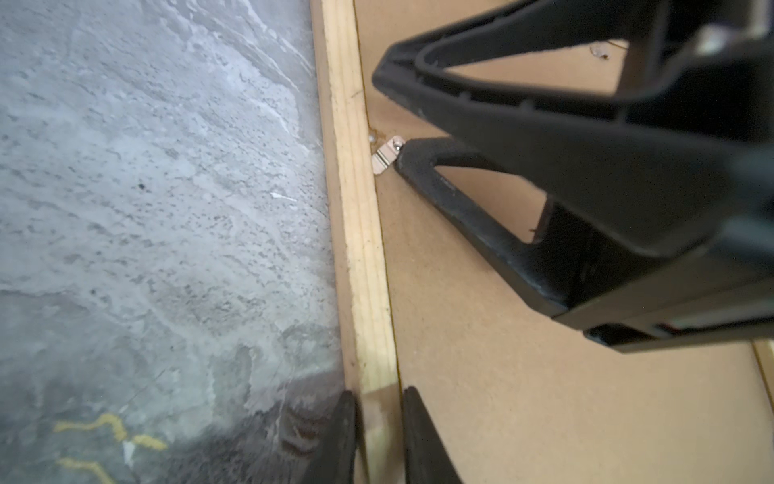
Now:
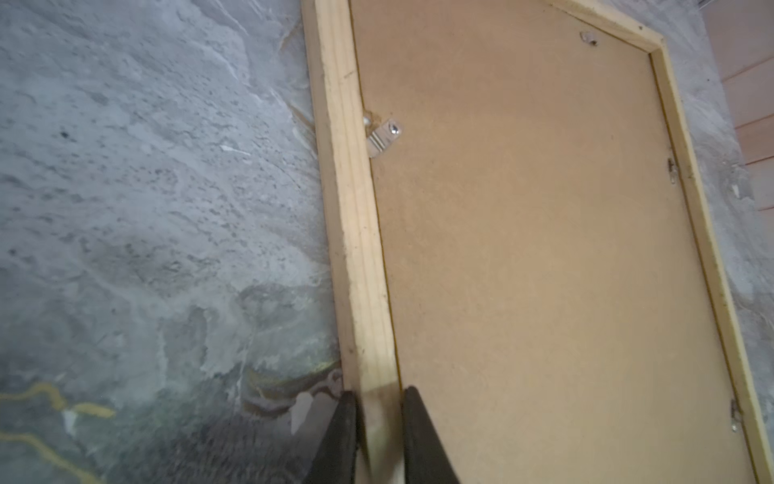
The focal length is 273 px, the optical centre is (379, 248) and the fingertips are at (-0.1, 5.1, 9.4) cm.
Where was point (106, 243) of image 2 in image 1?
[169, 283]
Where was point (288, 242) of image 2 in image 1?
[327, 284]
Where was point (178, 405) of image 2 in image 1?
[222, 441]
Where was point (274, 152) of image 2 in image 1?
[318, 198]
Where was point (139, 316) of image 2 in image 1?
[193, 353]
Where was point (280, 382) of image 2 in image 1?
[315, 422]
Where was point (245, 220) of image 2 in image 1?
[289, 263]
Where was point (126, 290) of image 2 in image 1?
[184, 328]
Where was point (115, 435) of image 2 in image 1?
[166, 468]
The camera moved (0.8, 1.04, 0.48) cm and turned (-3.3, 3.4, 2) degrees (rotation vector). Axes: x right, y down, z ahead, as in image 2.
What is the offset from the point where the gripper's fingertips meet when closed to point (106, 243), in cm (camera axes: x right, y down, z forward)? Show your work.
Match in image 1: (169, 283)
Lens distortion: small
Corrected for the turn = (169, 283) rotated by (3.3, -3.4, -2) degrees = (145, 276)
Parallax in x = 145 - 106 = 39 px
Pixels from centre = 145 - 379 = -234 px
Depth = (focal length * move right - pixels from centre * move ahead) / parallax = (273 * 0.8 - (-234) * 0.48) / 39 = (218.4 - (-112.32)) / 39 = 330.72 / 39 = 8.5 cm
Right of the camera = (x - centre x) * depth / focal length = (106 - 379) * 8.5 / 273 = -8.5 cm
Down from the camera = (y - centre y) * depth / focal length = (243 - 248) * 8.5 / 273 = -0.2 cm
From the fingertips = (right, down, depth) - fingertips = (-8.5, -0.2, 8.5) - (-0.1, 5.1, 9.4) = (-8.4, -5.3, -0.9) cm
Is that point where the fingertips would close? no
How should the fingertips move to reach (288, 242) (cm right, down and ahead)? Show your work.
Match in image 1: (327, 284)
Lens distortion: small, but non-square pixels can throw off triangulation
Depth by eye: about 10.6 cm
Right of the camera = (x - centre x) * depth / focal length = (288 - 379) * 10.6 / 273 = -3.5 cm
Down from the camera = (y - centre y) * depth / focal length = (242 - 248) * 10.6 / 273 = -0.2 cm
From the fingertips = (right, down, depth) - fingertips = (-3.5, -0.2, 10.6) - (-0.1, 5.1, 9.4) = (-3.4, -5.3, 1.2) cm
Is that point where the fingertips would close? no
